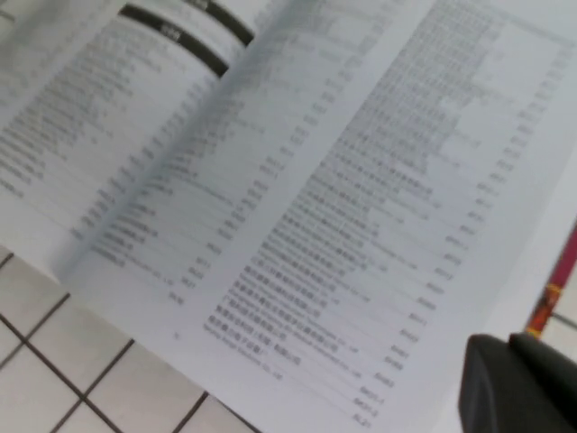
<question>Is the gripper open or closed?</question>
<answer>It can't be told from this photo, because only a dark shape that may be part of the gripper shows at the lower right corner.</answer>
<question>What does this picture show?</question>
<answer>An open book or catalogue with columns of small printed text lies on a pale tiled surface with dark lines, with a dark object at the lower right corner and a strip of red and orange at the right edge.</answer>
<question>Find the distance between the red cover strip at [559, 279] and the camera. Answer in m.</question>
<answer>0.248 meters.</answer>
